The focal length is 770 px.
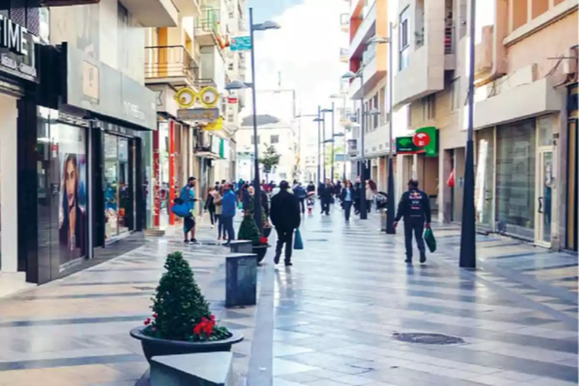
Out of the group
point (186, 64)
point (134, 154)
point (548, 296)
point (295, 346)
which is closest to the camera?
point (295, 346)

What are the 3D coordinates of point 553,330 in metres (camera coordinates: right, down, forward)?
(3.18, 1.66, 9.28)

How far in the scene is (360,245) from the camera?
2128 centimetres

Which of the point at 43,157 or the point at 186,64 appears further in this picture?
the point at 186,64

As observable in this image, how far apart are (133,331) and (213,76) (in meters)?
32.9

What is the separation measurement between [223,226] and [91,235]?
19.2 ft

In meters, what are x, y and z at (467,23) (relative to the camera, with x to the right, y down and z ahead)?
(6.25, -5.95, 27.08)

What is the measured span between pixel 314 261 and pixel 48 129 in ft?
22.3

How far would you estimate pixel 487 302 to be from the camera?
1147 centimetres

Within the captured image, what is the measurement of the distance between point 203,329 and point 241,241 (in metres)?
6.62

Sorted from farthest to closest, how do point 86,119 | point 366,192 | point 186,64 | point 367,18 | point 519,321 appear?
point 367,18 → point 366,192 → point 186,64 → point 86,119 → point 519,321

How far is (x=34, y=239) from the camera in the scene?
1239 cm

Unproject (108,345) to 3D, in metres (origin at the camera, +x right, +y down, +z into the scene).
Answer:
(-1.91, 1.62, 8.16)

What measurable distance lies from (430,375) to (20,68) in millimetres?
7617

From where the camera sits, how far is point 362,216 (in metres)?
35.5

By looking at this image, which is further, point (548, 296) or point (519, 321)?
point (548, 296)

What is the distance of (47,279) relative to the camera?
1290cm

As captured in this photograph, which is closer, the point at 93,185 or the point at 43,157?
the point at 43,157

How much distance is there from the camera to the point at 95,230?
1719 centimetres

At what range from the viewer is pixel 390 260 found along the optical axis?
17.4 meters

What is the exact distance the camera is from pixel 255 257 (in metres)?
11.0

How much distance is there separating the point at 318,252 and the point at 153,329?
13.1 meters

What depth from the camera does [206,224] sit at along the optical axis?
3116cm
